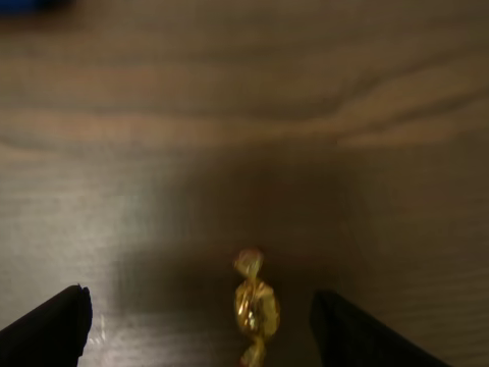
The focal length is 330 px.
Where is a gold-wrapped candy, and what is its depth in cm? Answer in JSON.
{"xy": [255, 301], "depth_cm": 15.4}
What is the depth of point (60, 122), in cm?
16.6
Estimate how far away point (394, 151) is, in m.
0.179
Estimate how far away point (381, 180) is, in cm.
17.7
